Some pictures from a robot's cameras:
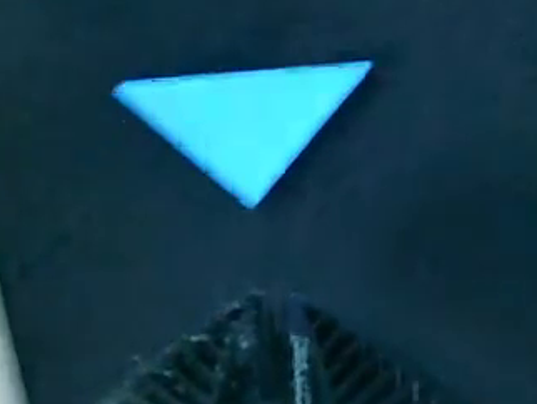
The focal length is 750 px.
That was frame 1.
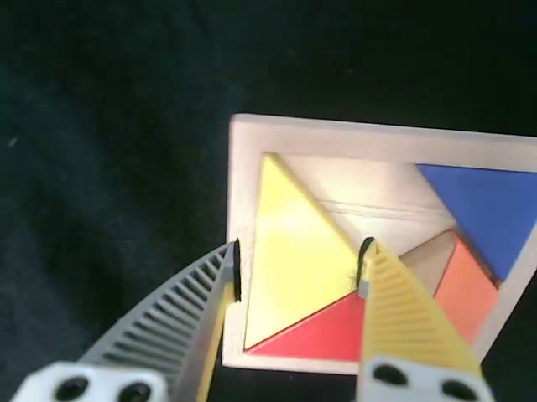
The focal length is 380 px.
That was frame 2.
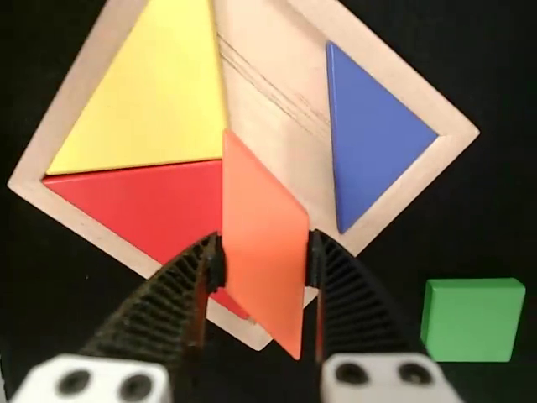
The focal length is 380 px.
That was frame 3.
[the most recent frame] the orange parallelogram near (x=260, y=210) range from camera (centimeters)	12.3
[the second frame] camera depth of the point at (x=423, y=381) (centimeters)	7.2
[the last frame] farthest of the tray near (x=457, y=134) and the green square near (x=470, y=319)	green square
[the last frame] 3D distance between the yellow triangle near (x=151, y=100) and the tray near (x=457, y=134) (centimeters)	10.2
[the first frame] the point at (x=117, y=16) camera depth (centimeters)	15.1
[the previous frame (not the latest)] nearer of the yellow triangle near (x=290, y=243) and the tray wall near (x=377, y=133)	tray wall
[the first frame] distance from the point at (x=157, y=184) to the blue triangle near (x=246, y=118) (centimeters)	2.4
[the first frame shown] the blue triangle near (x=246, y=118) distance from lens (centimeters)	14.6
